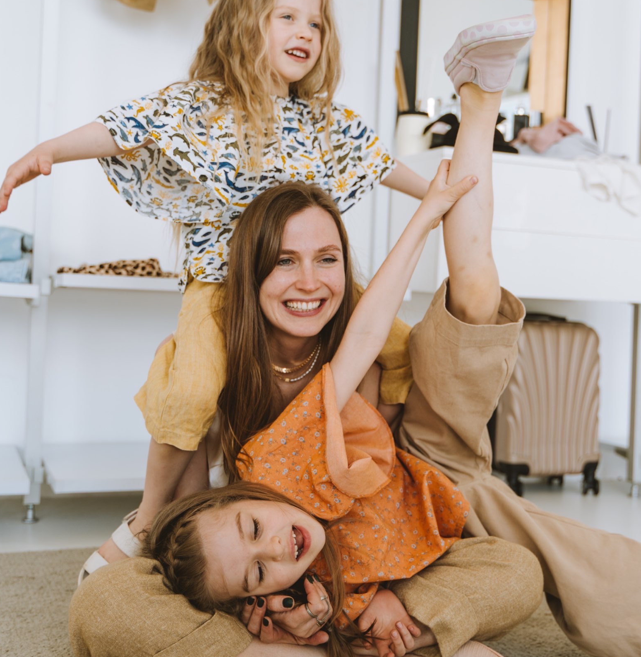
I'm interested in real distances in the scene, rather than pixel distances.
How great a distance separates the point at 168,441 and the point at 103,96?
127 cm

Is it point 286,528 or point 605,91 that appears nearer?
point 286,528

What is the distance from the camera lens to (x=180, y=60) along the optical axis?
2185mm

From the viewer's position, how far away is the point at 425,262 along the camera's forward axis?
201 centimetres

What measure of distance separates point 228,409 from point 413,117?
124 centimetres

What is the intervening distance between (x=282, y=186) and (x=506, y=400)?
1154 mm

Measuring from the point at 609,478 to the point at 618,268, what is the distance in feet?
2.64

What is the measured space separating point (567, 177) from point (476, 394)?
1.14 m

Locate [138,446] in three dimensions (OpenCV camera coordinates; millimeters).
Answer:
(-461, 299, 2106)

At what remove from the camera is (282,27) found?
1.40 m

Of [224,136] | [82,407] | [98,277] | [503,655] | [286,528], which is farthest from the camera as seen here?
[82,407]

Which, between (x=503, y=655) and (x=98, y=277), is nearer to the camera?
(x=503, y=655)

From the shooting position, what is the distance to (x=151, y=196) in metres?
1.42

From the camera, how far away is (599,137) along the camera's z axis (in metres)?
2.57

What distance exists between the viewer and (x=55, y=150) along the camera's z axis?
117 cm

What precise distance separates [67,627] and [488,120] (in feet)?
3.01

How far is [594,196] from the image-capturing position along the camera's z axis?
208 cm

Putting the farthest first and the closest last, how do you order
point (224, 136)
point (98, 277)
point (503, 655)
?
point (98, 277) > point (224, 136) > point (503, 655)

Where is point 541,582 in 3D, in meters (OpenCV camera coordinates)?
(0.28, 0.32, 1.03)

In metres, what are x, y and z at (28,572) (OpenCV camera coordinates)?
(-0.52, 0.43, 1.48)

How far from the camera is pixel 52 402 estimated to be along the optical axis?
2102 millimetres

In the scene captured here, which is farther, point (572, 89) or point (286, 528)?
point (572, 89)

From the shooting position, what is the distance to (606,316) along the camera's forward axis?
2632 mm
